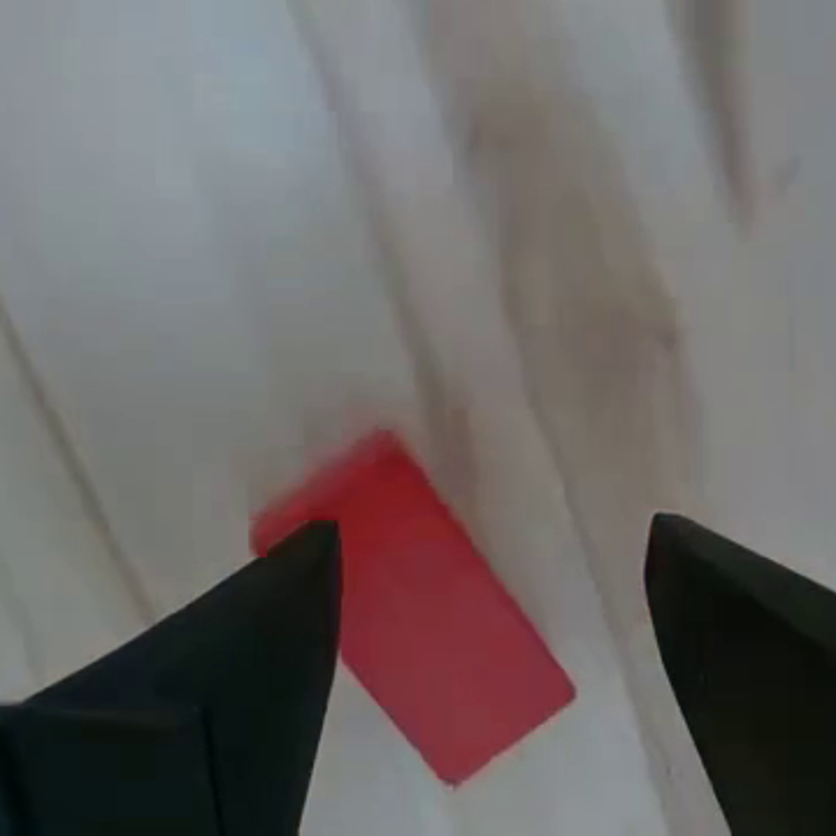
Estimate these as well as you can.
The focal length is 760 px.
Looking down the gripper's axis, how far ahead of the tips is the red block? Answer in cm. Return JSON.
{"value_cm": 1.2}
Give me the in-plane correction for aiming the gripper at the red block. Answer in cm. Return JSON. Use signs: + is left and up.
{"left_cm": 0.7, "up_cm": -2.6}
